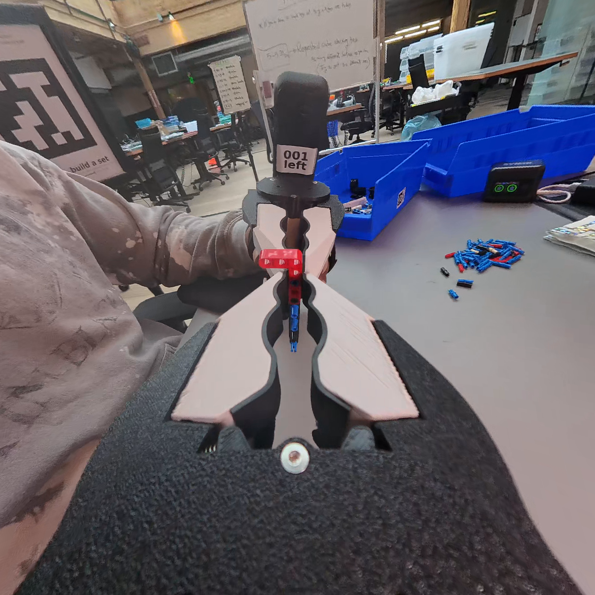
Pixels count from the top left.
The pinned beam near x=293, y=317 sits 15.4 centimeters from the camera.
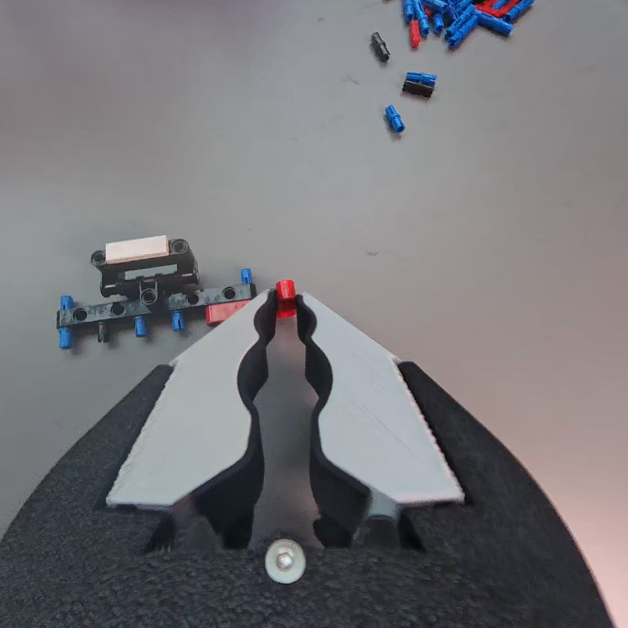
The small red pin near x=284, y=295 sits 14.1 centimeters from the camera.
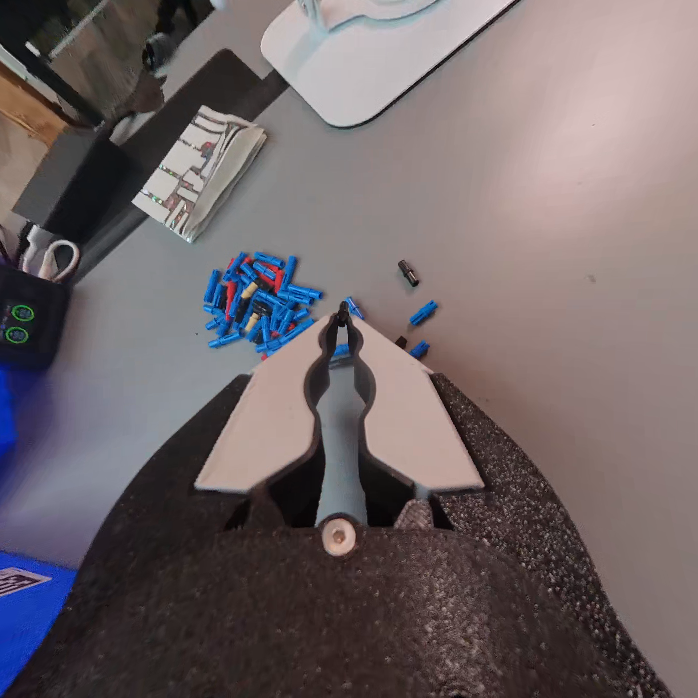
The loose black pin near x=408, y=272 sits 16.0 centimeters from the camera.
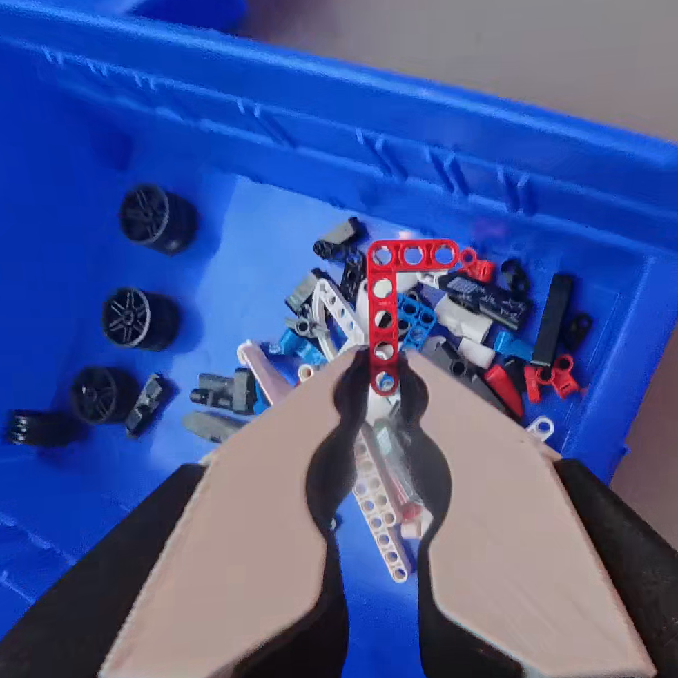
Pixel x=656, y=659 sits 5.7 centimeters from the camera.
